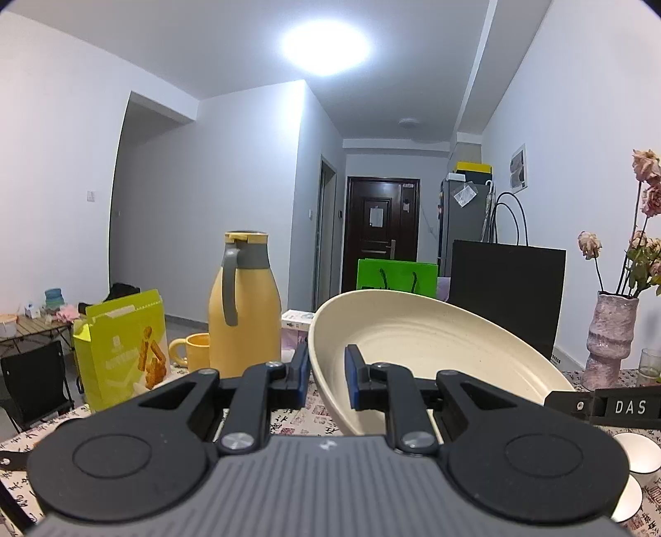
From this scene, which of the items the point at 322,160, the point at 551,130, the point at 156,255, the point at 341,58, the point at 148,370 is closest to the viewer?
the point at 148,370

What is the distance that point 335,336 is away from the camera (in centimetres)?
18.9

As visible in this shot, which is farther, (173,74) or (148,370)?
(173,74)

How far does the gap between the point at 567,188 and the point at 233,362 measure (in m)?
1.824

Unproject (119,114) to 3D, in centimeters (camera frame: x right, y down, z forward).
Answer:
(-198.9, -152.3, 213.3)

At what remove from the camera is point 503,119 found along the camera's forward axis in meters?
2.400

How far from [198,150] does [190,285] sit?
1.593m

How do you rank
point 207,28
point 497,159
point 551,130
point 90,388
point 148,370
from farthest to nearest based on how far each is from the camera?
point 497,159 > point 207,28 > point 551,130 > point 148,370 > point 90,388

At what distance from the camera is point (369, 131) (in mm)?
4407

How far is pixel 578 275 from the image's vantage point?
1.206 metres

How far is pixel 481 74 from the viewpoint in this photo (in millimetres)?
2058

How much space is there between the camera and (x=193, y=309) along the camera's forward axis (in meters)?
3.327

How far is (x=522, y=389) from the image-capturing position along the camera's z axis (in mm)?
187

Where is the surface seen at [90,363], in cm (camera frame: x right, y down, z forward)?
(-36.5, 13.7, 35.3)

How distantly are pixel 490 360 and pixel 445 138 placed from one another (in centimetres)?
479.7

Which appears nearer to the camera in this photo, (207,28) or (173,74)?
(207,28)

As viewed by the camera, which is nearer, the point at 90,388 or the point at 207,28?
the point at 90,388

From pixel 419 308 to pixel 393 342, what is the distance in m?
0.047

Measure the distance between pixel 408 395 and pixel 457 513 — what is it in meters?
0.043

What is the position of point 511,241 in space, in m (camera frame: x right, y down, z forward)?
(1.611, -0.295, 2.378)

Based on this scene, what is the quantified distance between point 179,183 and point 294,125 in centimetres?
154.3

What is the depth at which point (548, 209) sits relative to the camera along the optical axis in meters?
1.601

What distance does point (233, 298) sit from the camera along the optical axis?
481 millimetres
